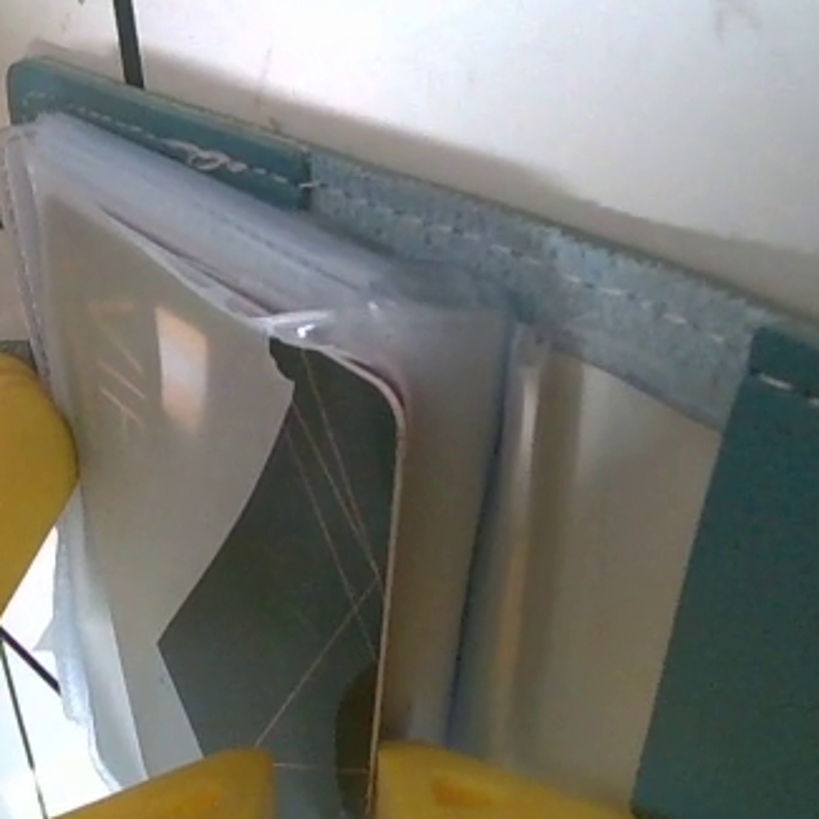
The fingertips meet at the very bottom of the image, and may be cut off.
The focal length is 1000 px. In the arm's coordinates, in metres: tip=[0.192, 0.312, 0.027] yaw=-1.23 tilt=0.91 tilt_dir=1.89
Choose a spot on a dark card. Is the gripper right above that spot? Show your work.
Dark card: at (313, 595)
Where the gripper would land: (342, 783)
Gap right in the image ≈ -0.004 m
Gap up in the image ≈ 0.019 m
Image right, in the arm's axes = (cos(yaw), sin(yaw)) = (cos(-1.23), sin(-1.23)) = (0.334, -0.942)
Image up, in the arm's axes = (-sin(yaw), cos(yaw)) = (0.942, 0.334)
Move = gap right × image right + gap up × image up = -0.004 × (0.334, -0.942) + 0.019 × (0.942, 0.334) = (0.017, 0.010) m
Goal = tip + move = (0.192, 0.312) + (0.017, 0.010) = (0.209, 0.322) m
Distance to move = √(0.017² + 0.010²) = 0.01972 m
Lined up (within 0.02 m)? 0.01972 < 0.02, so yes
